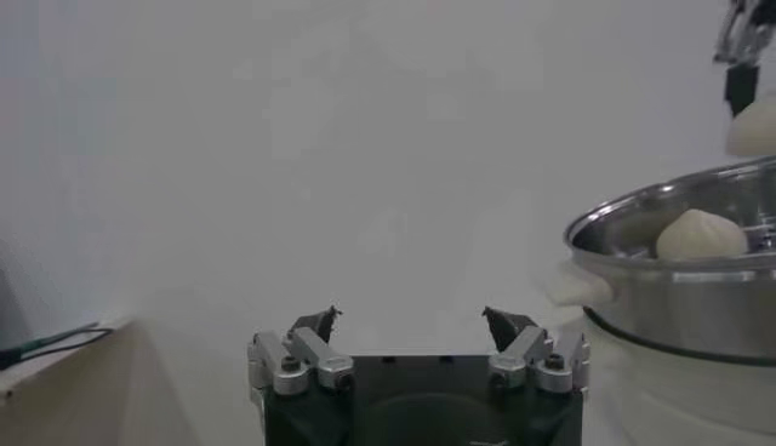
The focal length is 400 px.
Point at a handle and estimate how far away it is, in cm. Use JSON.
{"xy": [572, 287], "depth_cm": 33.2}
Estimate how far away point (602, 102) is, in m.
0.619
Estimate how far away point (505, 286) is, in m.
0.679
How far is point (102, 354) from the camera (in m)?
0.682
